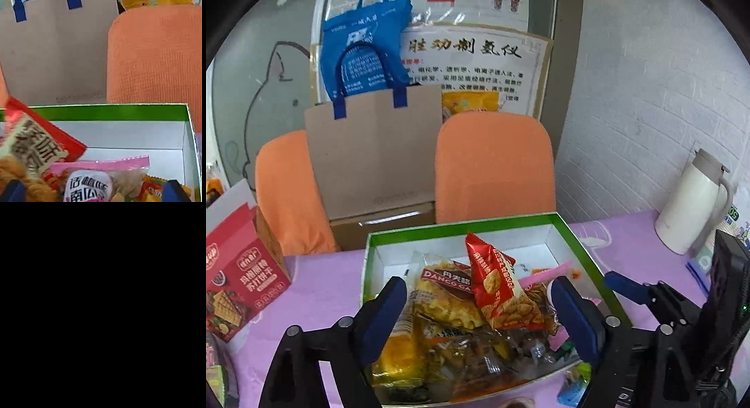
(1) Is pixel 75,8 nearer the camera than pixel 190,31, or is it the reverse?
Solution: Pixel 190,31
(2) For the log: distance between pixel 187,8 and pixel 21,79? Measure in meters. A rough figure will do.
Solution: 0.56 meters
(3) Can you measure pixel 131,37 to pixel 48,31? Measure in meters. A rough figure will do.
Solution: 0.26 meters
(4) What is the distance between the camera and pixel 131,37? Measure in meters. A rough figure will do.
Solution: 0.51 meters
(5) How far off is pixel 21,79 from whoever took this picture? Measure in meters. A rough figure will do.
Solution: 0.72 meters
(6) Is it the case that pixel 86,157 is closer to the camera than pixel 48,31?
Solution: Yes
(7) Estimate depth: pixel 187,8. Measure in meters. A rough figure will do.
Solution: 0.48 meters
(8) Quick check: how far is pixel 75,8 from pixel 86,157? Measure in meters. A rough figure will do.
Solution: 0.47 meters
